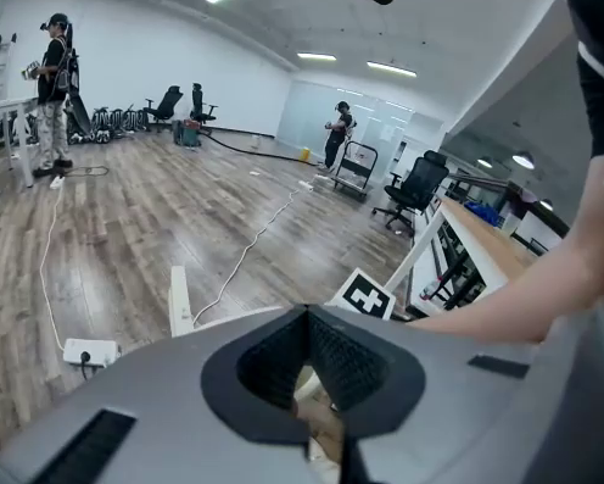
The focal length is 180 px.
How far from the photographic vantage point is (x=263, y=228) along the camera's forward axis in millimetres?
1400

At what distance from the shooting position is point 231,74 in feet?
11.508

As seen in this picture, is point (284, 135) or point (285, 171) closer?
point (285, 171)

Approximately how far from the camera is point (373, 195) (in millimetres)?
3411

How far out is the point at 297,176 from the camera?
2843 mm

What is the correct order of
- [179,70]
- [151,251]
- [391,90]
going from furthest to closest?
[391,90], [179,70], [151,251]

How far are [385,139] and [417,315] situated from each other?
194.50 inches

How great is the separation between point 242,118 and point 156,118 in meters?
2.553

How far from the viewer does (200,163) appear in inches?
80.99

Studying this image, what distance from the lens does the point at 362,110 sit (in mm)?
4320

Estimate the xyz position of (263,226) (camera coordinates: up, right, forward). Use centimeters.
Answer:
(12.2, -30.2, 142.5)

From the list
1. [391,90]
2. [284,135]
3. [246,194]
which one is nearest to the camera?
[246,194]

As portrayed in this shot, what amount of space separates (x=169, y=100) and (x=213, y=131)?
1.495 meters

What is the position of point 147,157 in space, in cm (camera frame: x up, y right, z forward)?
(98.3, -192.9, 172.9)

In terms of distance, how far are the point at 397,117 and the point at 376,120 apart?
0.585 m

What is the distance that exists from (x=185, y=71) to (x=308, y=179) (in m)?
3.979

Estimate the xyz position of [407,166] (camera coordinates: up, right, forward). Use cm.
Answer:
(209.7, 305.0, 456.7)

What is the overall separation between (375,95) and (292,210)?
4831 mm

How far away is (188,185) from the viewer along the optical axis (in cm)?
153.6

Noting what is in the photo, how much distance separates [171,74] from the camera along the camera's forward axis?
8.298 ft

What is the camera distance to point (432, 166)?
2.016 metres

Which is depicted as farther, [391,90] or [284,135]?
[284,135]
